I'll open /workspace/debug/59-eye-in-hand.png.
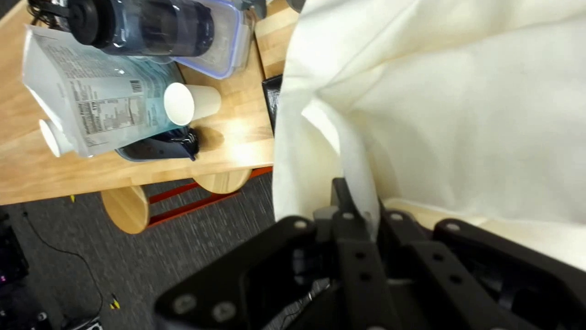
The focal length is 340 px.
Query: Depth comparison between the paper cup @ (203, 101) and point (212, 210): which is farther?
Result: point (212, 210)
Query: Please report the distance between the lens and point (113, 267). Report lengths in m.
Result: 3.54
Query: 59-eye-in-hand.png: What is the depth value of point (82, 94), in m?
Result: 0.54
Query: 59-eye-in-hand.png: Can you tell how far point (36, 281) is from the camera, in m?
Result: 4.76
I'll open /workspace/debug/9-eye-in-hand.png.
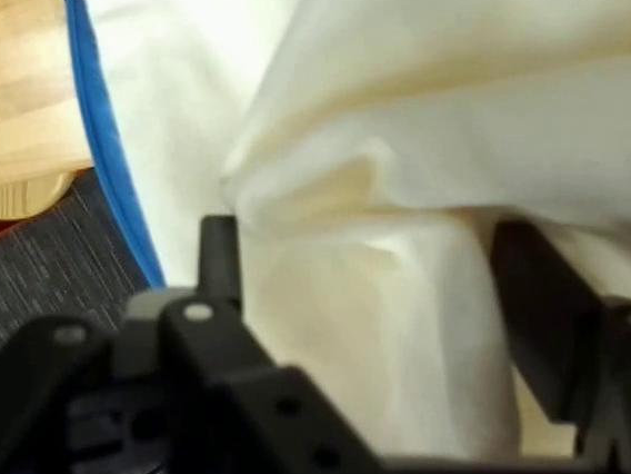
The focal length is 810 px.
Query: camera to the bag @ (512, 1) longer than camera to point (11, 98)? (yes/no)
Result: No
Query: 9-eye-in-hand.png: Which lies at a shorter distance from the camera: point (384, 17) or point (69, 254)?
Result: point (384, 17)
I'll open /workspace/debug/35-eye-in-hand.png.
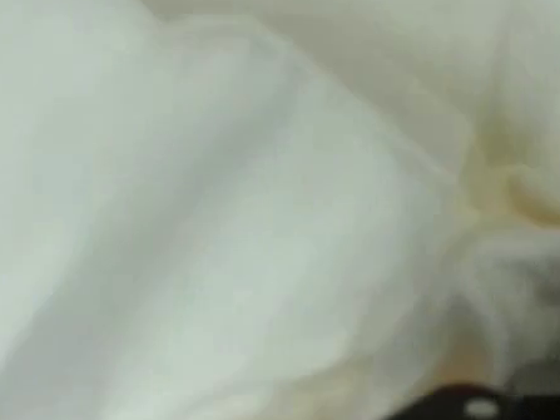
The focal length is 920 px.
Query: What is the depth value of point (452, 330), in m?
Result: 0.17
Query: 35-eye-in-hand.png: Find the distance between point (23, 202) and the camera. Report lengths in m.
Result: 0.20
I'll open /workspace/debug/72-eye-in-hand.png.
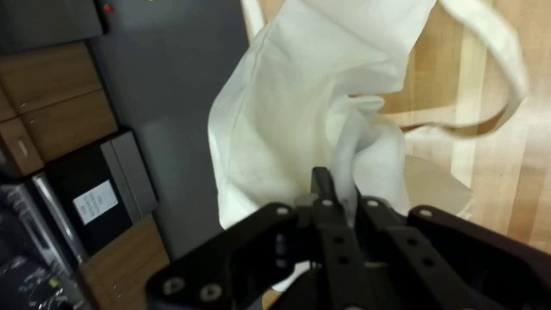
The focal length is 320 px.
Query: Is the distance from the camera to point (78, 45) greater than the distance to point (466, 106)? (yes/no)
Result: Yes
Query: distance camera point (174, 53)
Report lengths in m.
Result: 2.07
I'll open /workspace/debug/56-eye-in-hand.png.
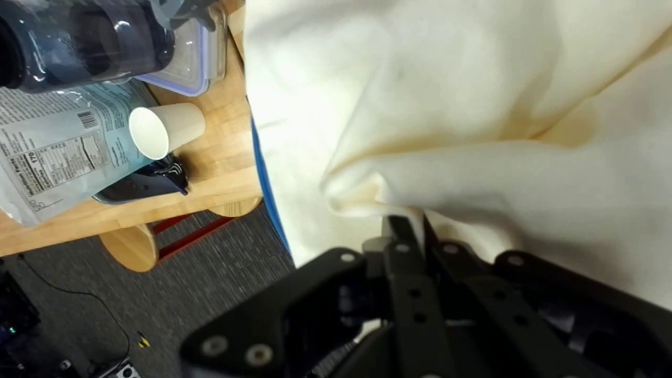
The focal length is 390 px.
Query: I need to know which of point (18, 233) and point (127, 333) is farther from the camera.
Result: point (127, 333)
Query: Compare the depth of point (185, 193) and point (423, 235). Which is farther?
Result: point (185, 193)
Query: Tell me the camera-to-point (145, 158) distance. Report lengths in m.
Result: 0.65
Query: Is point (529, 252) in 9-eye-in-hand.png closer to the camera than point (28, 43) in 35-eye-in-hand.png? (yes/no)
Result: Yes
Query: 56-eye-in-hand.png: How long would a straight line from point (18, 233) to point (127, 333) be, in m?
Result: 3.10
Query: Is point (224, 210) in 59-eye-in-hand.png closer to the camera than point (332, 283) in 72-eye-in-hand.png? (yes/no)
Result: No
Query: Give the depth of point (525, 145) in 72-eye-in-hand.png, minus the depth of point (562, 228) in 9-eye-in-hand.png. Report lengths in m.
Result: 0.25
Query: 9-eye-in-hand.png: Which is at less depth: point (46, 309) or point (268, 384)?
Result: point (268, 384)
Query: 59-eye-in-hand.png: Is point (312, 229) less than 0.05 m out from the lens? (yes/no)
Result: No
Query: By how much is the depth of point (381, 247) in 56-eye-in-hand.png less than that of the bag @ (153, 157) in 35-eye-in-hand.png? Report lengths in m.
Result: 0.05
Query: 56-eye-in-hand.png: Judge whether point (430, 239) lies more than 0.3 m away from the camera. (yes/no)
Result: No
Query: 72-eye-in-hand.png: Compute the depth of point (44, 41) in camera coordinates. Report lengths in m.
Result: 1.91
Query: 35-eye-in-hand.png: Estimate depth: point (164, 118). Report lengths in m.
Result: 0.19
